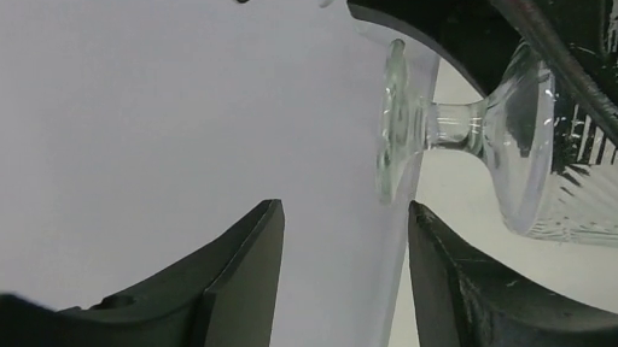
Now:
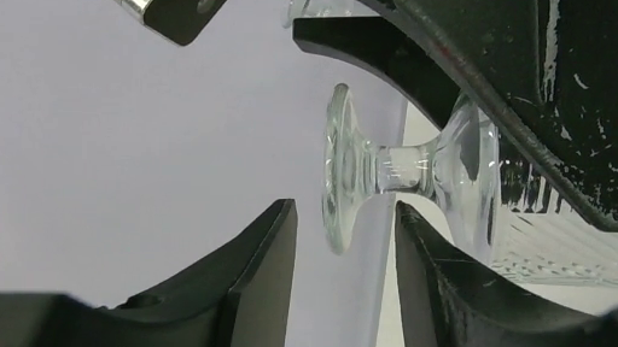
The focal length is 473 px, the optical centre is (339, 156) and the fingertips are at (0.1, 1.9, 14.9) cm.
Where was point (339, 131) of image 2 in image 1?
[397, 85]
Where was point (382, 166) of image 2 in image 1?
[432, 122]
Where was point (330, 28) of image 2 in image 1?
out of view
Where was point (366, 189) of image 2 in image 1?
[416, 144]
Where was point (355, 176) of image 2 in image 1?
[407, 130]
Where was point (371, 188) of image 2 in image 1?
[420, 143]
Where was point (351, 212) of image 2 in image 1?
[401, 165]
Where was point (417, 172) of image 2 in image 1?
[465, 129]
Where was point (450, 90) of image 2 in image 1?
[500, 58]
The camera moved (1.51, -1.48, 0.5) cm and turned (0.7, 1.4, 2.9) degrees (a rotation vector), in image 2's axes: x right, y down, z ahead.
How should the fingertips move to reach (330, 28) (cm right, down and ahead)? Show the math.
In image 1: out of view, so can't triangulate
Depth ≈ 20.0 cm
Right of the camera = (x − centre x) × depth / focal length = (330 − 339) × 20.0 / 473 = -0.4 cm
Down from the camera = (y − centre y) × depth / focal length = (28 − 156) × 20.0 / 473 = -5.4 cm
Offset = (right, down, depth) − fingertips = (-0.4, -5.4, 20.0) − (0.1, 1.9, 14.9) = (-0.5, -7.3, 5.1) cm
Would closing now pinch that exact spot? no
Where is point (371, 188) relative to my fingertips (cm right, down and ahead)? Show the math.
In image 1: (420, 143)
Lens distortion: small
Corrected for the turn = (420, 143) rotated by (-0.7, -1.4, -2.9) degrees = (408, 145)
Shift in y = 145 − 188 = -43 px
Pixels from centre = 145 − 156 = -11 px
Depth = (focal length × move down − pixels from centre × move ahead) / shift = (473 × (-1.48) − (-11) × 0.5) / (-43) = (-700.04 − (-5.5)) / (-43) = -694.54 / (-43) = 16.2 cm
Right of the camera = (x − centre x) × depth / focal length = (371 − 339) × 16.2 / 473 = 1.1 cm
Down from the camera = (y − centre y) × depth / focal length = (188 − 156) × 16.2 / 473 = 1.1 cm
Offset = (right, down, depth) − fingertips = (1.1, 1.1, 16.2) − (0.1, 1.9, 14.9) = (1.0, -0.8, 1.3) cm
Would closing now pinch that exact spot? maybe
